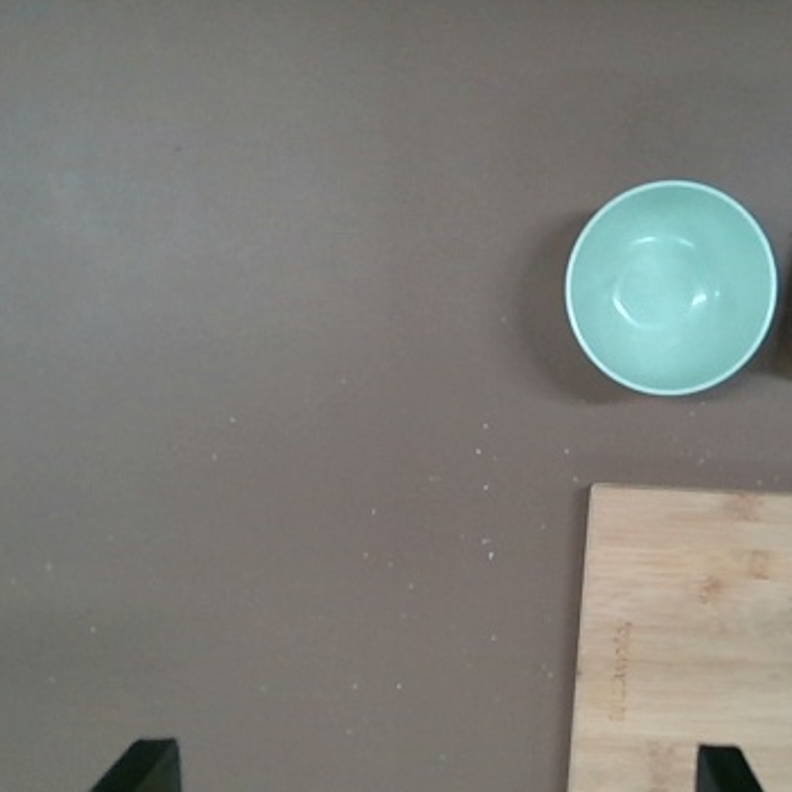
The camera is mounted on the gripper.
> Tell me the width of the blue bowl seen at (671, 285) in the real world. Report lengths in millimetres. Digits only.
119
